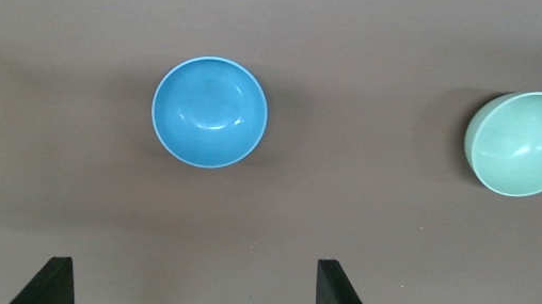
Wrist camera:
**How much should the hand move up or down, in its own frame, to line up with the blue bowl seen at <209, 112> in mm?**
Up: 30 millimetres

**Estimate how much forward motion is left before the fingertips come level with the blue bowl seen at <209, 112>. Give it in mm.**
365 millimetres

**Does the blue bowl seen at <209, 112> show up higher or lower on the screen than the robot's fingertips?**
Higher

